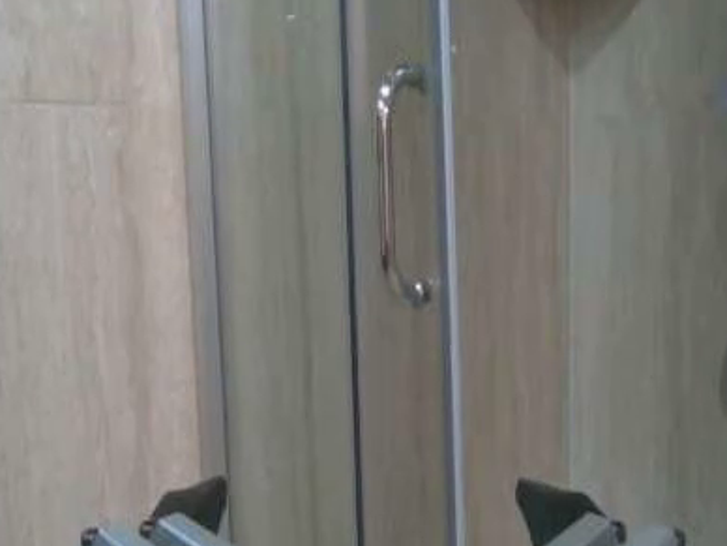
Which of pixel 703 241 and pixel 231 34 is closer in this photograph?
pixel 231 34

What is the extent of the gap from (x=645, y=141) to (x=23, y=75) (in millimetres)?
1018

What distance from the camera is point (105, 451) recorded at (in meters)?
0.801

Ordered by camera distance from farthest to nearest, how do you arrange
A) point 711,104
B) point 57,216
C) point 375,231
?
point 711,104, point 57,216, point 375,231

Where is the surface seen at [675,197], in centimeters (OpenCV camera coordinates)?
(55.2, -9.9, 110.4)

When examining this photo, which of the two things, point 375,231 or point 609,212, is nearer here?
point 375,231

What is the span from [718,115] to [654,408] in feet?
1.307

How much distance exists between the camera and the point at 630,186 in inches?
46.22

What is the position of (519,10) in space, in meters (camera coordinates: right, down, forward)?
(0.300, -0.376, 1.193)

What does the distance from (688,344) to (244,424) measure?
2.543 feet

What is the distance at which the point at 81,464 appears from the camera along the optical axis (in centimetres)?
78.7

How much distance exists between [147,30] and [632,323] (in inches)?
36.59

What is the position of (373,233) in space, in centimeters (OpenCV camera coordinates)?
(0.9, -2.6, 54.2)

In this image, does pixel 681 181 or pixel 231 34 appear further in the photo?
pixel 681 181

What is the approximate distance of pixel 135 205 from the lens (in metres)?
0.810

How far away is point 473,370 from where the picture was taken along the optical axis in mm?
1152

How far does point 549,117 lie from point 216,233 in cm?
73.4

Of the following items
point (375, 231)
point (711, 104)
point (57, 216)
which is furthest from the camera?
point (711, 104)

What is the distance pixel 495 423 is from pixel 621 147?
0.461 metres

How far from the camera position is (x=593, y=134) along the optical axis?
1238mm

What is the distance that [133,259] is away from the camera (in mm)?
810

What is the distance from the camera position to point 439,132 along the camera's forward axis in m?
0.515

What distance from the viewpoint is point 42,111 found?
2.453 ft
